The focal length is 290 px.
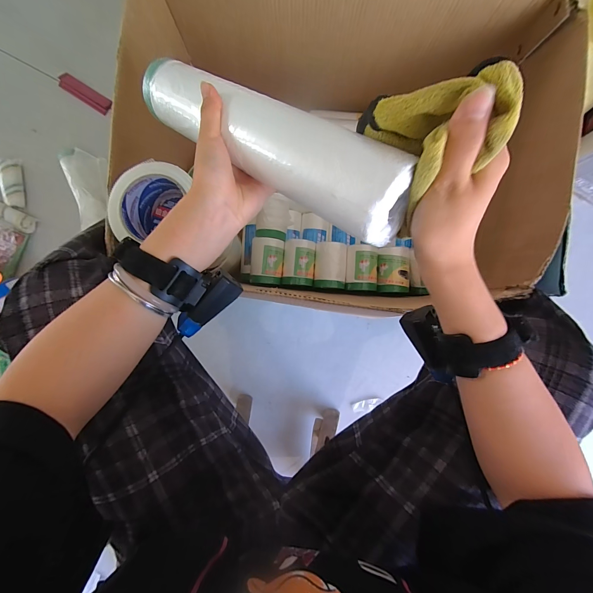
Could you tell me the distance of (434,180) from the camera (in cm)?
18.9

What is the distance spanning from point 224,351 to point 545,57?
0.775 m

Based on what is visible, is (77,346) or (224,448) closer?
(77,346)

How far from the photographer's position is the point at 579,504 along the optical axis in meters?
0.209

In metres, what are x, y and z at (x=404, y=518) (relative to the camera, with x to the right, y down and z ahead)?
(0.114, 0.234, 0.306)

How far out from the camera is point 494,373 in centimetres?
21.8

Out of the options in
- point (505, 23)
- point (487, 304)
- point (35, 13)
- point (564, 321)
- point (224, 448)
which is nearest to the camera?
point (487, 304)

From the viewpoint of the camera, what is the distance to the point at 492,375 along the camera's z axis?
21.9 centimetres

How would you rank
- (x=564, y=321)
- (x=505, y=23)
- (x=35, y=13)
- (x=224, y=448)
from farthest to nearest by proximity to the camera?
(x=35, y=13) > (x=505, y=23) > (x=224, y=448) > (x=564, y=321)

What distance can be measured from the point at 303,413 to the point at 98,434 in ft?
1.656

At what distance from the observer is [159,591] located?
0.925 feet

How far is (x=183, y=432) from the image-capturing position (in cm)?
33.2

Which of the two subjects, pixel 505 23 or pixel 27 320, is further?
pixel 505 23

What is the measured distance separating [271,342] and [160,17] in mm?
627

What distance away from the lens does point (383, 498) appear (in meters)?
0.327

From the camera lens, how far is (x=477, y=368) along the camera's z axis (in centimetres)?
22.2

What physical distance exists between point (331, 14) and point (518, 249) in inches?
18.52

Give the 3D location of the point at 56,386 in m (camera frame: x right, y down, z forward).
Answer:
(-0.175, 0.066, 0.211)

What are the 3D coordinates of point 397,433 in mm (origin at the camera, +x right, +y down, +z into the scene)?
(123, 167, 354)

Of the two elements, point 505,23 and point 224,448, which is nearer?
point 224,448

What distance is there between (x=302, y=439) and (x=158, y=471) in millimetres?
456

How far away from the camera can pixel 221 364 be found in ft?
2.279

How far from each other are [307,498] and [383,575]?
0.180 metres
